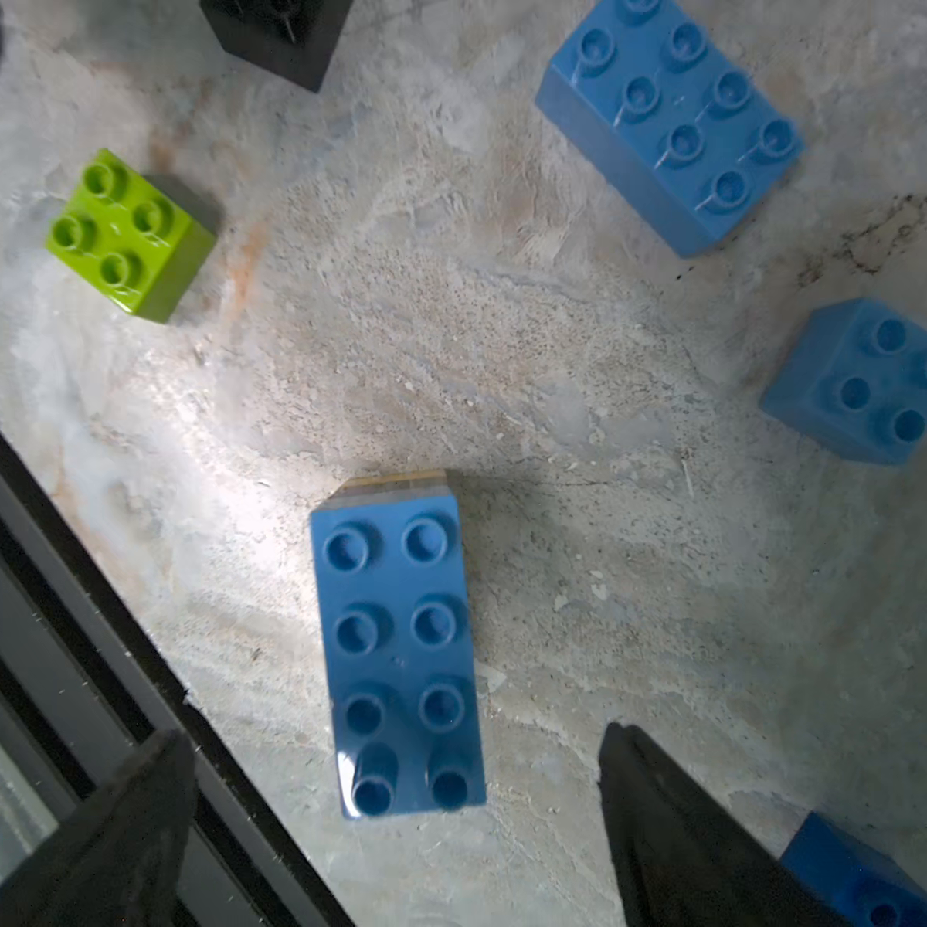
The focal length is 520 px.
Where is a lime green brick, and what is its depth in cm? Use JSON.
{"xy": [123, 236], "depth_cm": 14.4}
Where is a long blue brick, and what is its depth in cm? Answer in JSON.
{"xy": [660, 110], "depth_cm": 13.4}
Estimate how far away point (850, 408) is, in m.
0.136
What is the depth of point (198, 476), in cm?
16.8
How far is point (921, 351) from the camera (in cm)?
13.6
